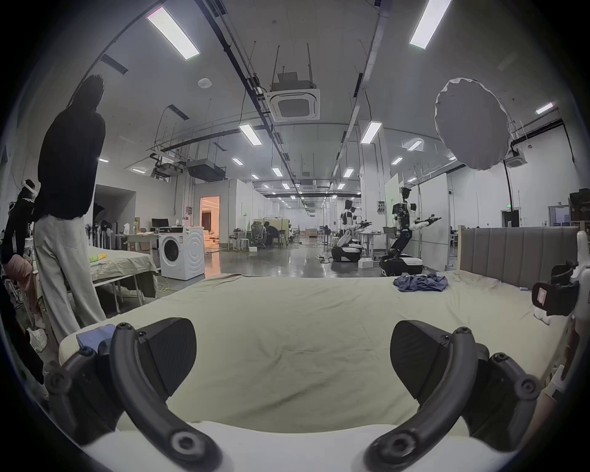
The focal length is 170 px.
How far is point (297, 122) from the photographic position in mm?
6179

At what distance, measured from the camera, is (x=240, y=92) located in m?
4.155

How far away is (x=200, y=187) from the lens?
7289 mm

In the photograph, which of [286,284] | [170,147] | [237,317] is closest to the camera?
[237,317]

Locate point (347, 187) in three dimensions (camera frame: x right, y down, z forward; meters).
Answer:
(2.567, -2.416, 8.119)

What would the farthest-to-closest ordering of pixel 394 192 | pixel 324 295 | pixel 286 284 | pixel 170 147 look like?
pixel 170 147 > pixel 394 192 > pixel 286 284 > pixel 324 295

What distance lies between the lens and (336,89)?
416.1cm

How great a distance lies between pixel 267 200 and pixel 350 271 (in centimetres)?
630.9

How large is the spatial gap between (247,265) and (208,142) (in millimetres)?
6429

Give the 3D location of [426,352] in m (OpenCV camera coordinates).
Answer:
(0.059, 0.052, 0.052)

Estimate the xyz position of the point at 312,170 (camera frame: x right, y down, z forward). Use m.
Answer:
(0.926, -3.510, 8.735)

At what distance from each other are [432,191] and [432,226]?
26.52 inches

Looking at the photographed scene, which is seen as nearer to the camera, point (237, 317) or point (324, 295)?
point (237, 317)

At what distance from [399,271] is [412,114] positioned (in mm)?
6302

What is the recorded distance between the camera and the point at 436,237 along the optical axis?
2569mm

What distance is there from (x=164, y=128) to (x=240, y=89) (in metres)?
3.953

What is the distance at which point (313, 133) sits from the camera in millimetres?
6759

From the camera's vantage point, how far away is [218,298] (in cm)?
74.5

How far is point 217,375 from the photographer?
0.275 m

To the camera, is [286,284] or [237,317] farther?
[286,284]

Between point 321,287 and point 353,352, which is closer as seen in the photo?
point 353,352

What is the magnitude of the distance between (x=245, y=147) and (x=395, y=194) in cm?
662.8

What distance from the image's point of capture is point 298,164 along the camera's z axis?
28.123ft
